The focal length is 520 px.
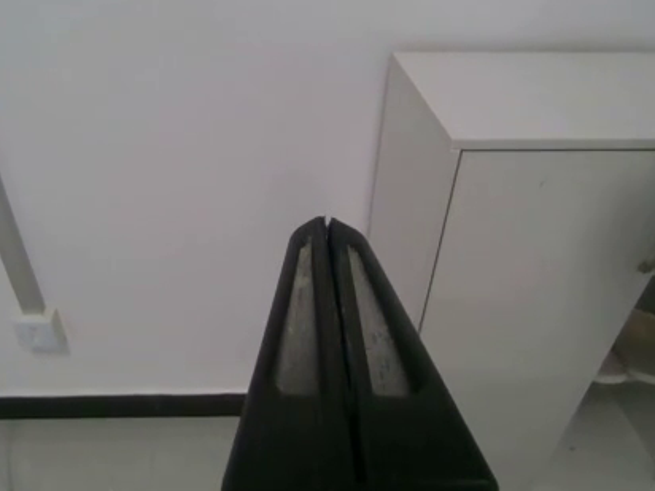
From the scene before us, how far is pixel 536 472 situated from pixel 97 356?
765mm

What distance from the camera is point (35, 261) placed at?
0.782 meters

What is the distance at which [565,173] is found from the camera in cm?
46.9

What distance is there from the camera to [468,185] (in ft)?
1.503

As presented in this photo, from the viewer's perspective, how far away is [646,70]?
0.624 meters

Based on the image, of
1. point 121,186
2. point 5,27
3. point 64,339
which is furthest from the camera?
point 64,339

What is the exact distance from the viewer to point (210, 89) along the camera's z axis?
2.171 feet

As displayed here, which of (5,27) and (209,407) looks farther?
(209,407)

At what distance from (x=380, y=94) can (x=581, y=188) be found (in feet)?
0.986

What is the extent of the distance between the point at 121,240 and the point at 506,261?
55.3 cm

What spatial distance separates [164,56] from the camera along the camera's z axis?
2.068ft

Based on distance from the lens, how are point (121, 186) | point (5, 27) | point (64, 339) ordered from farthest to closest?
point (64, 339)
point (121, 186)
point (5, 27)

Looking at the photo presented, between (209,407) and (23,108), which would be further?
(209,407)

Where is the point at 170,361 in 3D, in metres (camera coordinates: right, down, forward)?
(-0.293, 0.217, 0.950)

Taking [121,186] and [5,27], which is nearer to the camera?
[5,27]

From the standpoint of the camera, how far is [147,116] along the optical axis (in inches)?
26.43

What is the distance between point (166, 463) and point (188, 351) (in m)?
0.230

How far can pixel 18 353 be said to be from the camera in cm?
89.7

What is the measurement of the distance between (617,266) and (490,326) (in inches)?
5.41

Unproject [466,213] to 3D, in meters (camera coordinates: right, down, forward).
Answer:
(0.122, -0.028, 0.475)

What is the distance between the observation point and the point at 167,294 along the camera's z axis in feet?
2.799

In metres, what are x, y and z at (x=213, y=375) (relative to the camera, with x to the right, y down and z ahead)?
(-0.220, 0.252, 0.987)

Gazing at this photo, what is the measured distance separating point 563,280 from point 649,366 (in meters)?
0.362
